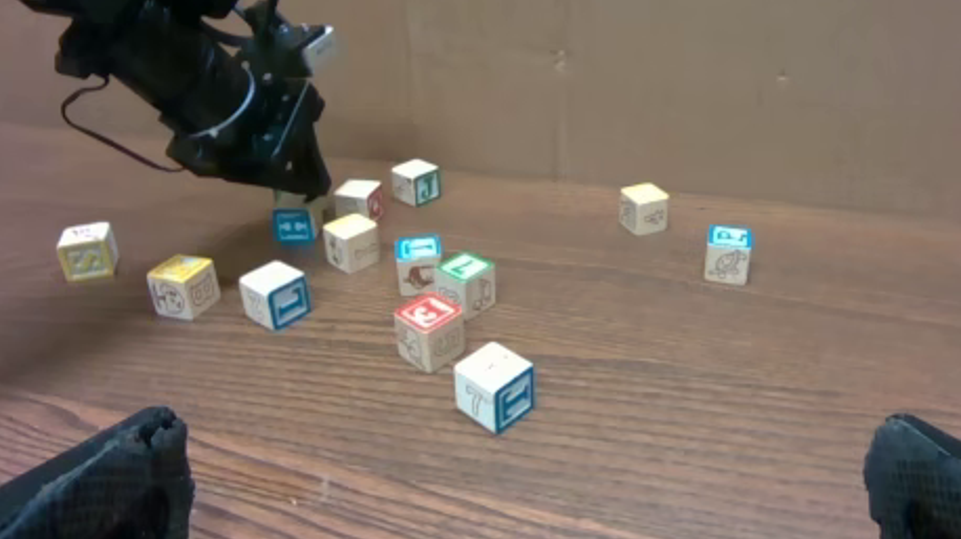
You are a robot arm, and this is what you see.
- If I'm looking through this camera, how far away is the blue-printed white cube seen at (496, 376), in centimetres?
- 35.0 cm
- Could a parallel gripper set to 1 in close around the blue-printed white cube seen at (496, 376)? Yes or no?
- no
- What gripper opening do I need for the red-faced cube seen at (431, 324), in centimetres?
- 3.8 cm
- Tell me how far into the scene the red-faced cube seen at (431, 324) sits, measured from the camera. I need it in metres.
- 0.392 m
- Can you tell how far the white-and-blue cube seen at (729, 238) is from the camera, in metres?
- 0.478 m
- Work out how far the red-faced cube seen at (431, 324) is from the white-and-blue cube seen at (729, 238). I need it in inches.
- 8.6 in
